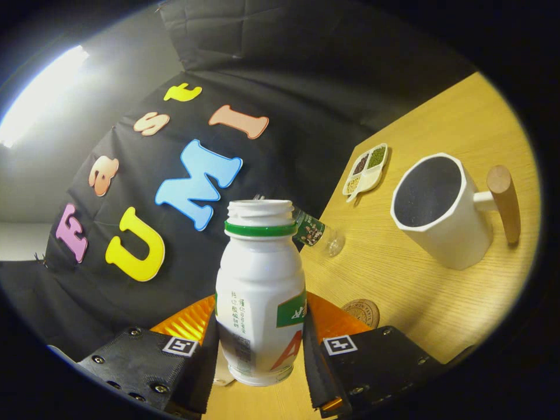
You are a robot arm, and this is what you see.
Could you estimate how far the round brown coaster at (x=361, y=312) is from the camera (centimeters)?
20.4 cm
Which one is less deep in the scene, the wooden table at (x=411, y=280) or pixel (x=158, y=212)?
the wooden table at (x=411, y=280)
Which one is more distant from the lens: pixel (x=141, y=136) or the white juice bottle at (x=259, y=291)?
pixel (x=141, y=136)
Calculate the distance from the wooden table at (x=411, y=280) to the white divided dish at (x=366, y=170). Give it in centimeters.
43.5 cm
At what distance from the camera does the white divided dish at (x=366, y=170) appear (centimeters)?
52.6 cm
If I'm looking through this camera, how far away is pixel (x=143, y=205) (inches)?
26.7 in
